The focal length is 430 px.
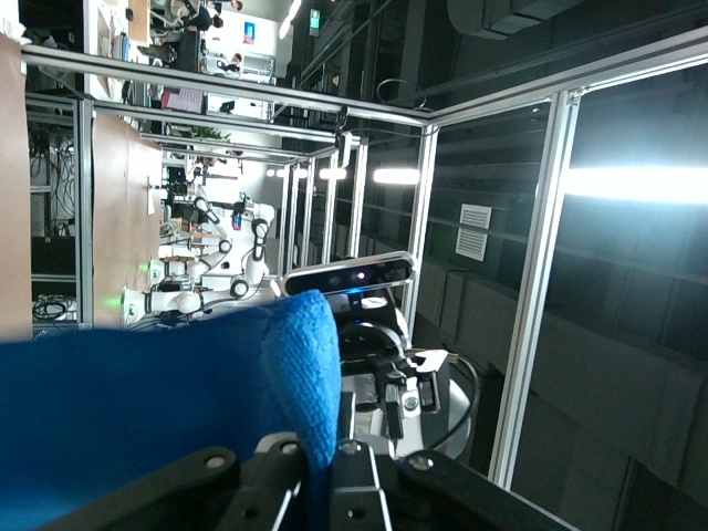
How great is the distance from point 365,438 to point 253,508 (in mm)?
174

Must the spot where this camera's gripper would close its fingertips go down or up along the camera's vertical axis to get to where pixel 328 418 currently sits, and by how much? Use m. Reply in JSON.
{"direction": "up", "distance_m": 0.019}

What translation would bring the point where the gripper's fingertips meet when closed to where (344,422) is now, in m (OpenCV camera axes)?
(0.006, -0.014, -0.027)

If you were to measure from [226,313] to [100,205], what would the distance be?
1.936 metres

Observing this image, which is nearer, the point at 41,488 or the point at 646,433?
the point at 41,488

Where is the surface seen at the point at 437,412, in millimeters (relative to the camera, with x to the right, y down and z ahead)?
(56, 99, 298)

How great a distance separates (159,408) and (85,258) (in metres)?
1.848

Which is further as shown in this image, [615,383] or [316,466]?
[615,383]

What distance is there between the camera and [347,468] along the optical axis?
0.110 m

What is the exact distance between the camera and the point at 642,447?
227.8 centimetres

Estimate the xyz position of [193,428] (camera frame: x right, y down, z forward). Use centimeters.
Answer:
(-7.1, 6.9, 18.4)

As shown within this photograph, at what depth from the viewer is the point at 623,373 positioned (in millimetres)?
2384

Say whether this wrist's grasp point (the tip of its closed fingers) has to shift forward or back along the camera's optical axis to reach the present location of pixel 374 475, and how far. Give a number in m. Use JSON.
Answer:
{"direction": "back", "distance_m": 0.057}

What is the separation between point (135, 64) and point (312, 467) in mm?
1315

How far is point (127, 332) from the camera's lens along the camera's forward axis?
0.213 m

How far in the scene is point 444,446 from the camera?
0.310 m

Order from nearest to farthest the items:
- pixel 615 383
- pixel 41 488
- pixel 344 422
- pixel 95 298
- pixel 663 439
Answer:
1. pixel 344 422
2. pixel 41 488
3. pixel 95 298
4. pixel 663 439
5. pixel 615 383

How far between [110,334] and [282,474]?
14.6 cm

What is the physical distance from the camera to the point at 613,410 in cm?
244.7

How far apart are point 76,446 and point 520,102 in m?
1.023

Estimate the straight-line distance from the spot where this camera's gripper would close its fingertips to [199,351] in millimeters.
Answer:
79

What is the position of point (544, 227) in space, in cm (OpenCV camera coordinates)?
(39.7, -9.1, 90.6)

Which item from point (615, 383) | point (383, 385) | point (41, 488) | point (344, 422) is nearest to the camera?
point (344, 422)

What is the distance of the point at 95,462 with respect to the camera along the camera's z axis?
179mm

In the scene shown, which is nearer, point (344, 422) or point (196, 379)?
point (344, 422)

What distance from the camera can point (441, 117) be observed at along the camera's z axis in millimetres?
1312

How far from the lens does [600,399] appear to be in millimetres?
2529
